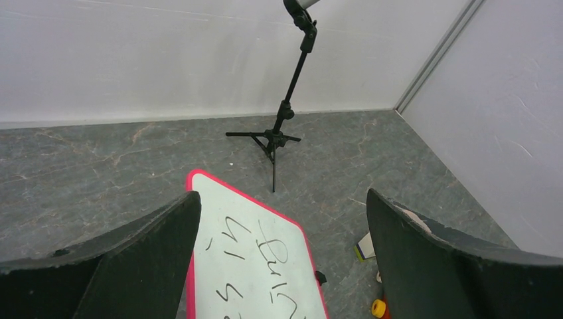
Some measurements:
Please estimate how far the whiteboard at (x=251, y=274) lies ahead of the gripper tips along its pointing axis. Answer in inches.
1.2 in along the approach axis.

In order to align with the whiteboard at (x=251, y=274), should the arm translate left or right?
For the whiteboard at (x=251, y=274), it's left.

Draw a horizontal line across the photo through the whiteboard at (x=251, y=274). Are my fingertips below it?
No.

